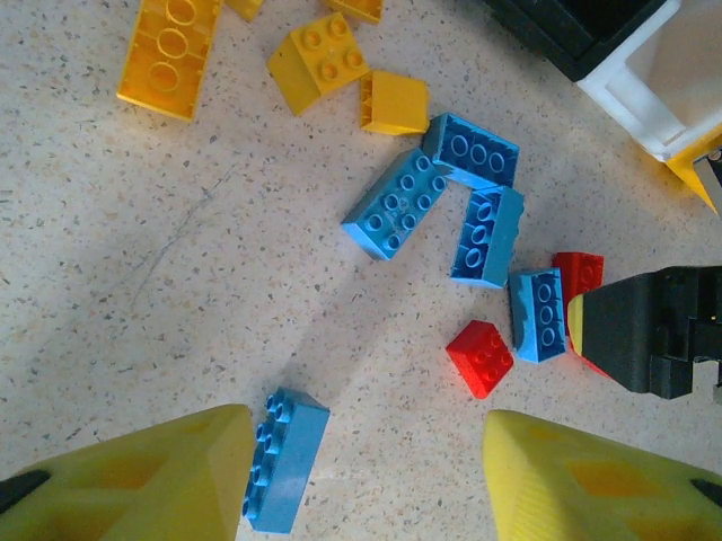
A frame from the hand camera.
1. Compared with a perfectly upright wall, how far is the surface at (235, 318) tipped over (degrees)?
90°
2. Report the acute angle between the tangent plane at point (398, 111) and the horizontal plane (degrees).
1°
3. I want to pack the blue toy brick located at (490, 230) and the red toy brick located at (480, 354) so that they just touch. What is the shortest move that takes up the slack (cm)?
2.7 cm
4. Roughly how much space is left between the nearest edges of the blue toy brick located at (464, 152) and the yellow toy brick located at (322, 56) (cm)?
6.3 cm
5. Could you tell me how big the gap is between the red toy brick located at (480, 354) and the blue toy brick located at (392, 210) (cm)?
8.1 cm
